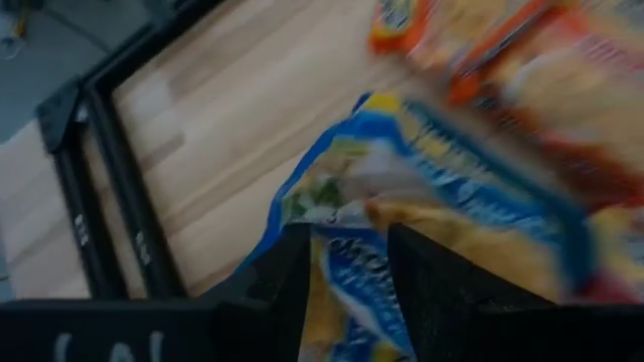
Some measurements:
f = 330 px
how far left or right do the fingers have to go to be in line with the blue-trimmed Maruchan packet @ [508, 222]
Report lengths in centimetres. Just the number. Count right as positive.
+5.6

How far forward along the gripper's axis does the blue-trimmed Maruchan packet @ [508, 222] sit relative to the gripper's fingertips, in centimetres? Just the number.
0.8

